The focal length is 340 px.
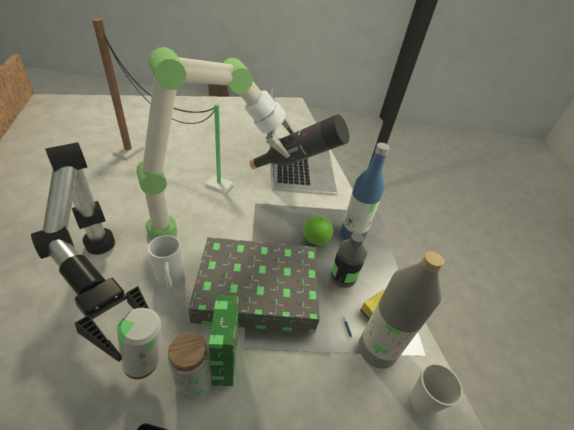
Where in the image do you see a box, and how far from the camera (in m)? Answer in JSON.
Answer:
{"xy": [224, 340], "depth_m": 0.553}

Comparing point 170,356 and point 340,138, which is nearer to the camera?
point 170,356

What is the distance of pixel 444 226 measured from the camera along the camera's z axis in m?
2.179

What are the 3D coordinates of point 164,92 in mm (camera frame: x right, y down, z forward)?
(-240, -242, 670)

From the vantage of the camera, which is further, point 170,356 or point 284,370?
point 284,370

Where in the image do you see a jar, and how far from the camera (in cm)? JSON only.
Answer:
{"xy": [190, 365], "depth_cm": 54.8}

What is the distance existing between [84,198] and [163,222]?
0.198m

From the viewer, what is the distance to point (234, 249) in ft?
2.756

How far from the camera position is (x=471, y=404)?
138.6 cm

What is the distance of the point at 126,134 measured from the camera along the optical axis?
3.716 ft

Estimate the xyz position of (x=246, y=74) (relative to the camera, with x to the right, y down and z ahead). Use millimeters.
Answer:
(-92, -319, 771)

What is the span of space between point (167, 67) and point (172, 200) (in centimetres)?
47.7

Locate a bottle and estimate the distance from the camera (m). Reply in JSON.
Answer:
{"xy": [349, 261], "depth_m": 0.798}

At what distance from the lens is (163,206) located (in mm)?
855

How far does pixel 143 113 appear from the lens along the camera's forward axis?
4.564ft

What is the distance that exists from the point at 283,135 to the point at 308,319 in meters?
0.861

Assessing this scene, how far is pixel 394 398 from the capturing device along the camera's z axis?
0.682m

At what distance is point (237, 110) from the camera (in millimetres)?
1503

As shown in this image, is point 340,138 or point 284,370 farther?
point 340,138

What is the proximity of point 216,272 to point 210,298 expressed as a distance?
6.9 centimetres
